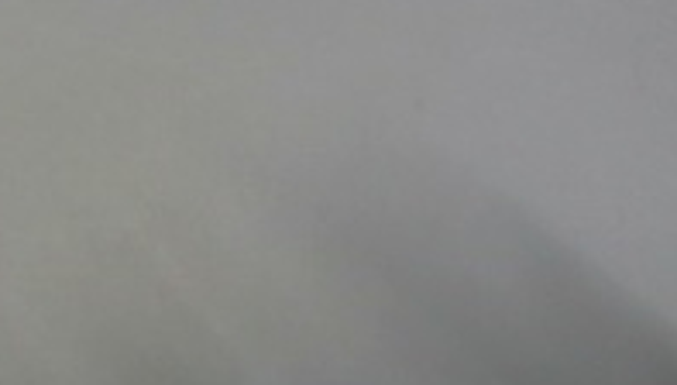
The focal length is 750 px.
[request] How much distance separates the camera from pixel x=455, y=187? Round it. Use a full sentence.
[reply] Measured from the camera, pixel x=455, y=187 is 19 centimeters away.
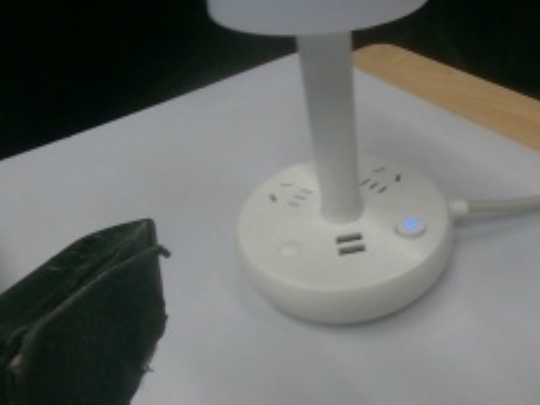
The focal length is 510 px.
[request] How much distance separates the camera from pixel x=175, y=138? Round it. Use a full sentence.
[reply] Measured from the camera, pixel x=175, y=138 is 43 centimeters away.
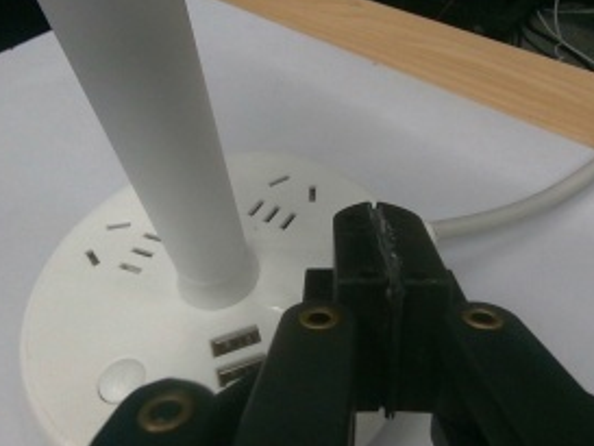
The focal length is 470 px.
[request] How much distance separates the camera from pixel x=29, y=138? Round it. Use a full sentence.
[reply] Measured from the camera, pixel x=29, y=138 is 25 centimeters away.
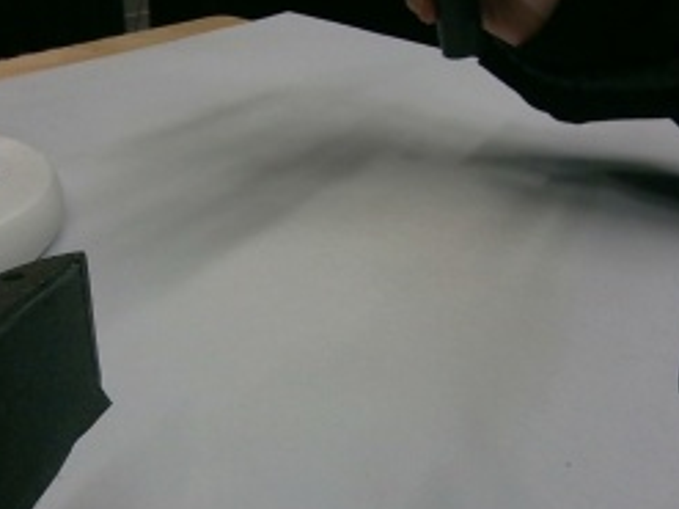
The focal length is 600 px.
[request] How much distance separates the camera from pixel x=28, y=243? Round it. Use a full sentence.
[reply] Measured from the camera, pixel x=28, y=243 is 25 centimeters away.
